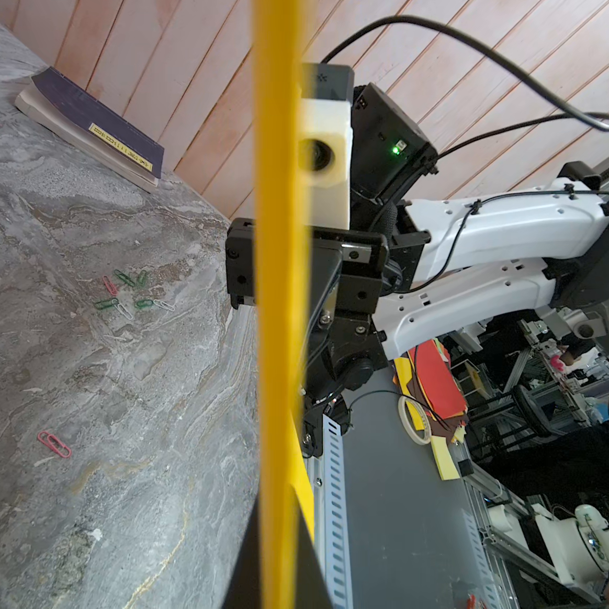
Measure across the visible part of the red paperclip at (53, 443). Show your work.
True size ≈ 2.8 cm
Opposite edges: (39, 432), (70, 455)
Apparent size = √((70 - 39)² + (455 - 432)²) = 39 px
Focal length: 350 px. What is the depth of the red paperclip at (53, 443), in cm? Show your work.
Depth = focal length · true size / apparent size = 350 · 2.8 / 39 = 25.1 cm
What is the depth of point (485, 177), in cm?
63.1
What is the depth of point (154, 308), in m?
0.410
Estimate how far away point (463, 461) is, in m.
0.733
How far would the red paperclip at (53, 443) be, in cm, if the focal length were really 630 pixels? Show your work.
Depth = focal length · true size / apparent size = 630 · 2.8 / 39 = 45.2 cm
